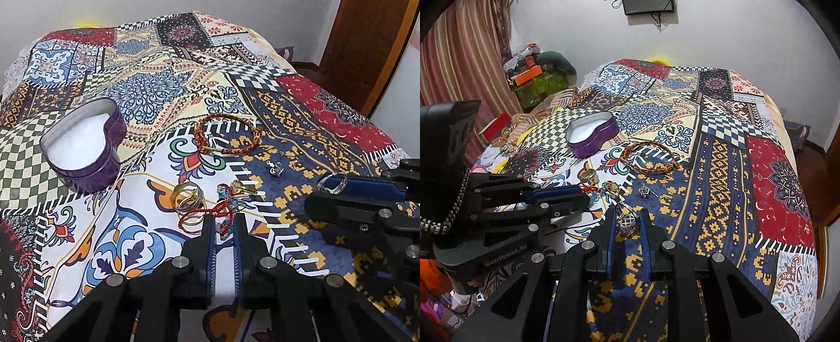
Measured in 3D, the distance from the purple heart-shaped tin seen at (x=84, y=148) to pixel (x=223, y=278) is 17.3 cm.
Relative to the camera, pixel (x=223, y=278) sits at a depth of 10.5 cm.
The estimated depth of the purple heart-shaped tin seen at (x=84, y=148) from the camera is 18.5 cm.
